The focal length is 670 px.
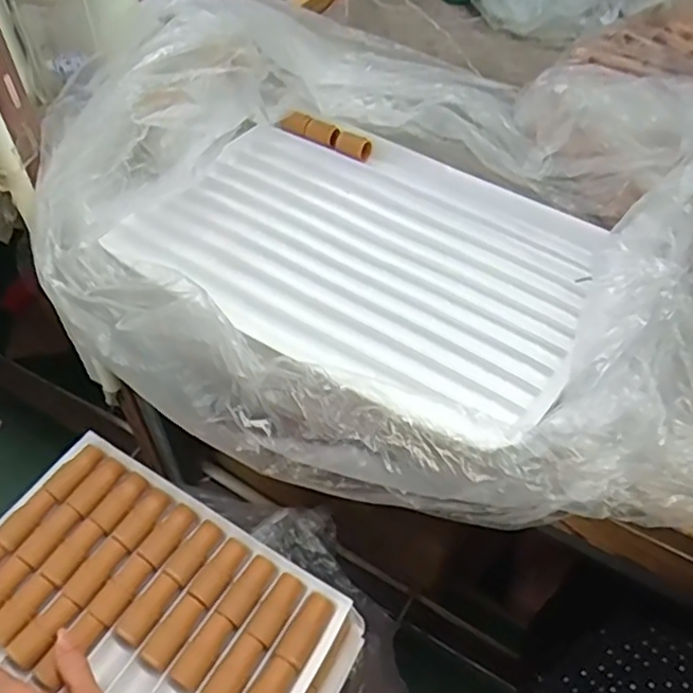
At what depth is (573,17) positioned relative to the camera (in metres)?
0.939

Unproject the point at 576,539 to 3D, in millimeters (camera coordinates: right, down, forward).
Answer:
(184, 155, 535)

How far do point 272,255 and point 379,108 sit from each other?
0.769 ft

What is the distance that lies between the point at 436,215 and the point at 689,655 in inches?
17.47

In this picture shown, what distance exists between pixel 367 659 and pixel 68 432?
2.437 ft

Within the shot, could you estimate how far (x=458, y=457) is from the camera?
440 millimetres

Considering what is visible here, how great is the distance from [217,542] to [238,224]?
30.0 centimetres

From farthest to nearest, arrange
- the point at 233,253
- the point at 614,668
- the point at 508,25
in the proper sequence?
the point at 508,25, the point at 233,253, the point at 614,668

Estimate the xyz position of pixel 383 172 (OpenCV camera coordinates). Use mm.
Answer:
(40, -191, 732)

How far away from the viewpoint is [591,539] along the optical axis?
20.53 inches

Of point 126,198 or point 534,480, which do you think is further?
point 126,198

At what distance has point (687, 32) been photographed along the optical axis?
0.758 meters

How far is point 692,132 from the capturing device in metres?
0.574

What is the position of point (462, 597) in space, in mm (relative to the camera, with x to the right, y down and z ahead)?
(181, 391, 1043)

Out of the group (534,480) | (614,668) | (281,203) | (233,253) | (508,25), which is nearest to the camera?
(534,480)

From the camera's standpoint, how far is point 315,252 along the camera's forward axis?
630 millimetres

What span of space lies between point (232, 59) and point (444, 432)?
0.401 metres

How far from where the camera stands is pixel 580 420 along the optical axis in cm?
45.7

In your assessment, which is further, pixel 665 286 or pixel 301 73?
pixel 301 73

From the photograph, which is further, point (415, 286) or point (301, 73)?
point (301, 73)

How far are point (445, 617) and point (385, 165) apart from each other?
0.637m

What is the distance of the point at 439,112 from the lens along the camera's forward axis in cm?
68.7

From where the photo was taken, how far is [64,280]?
21.20 inches
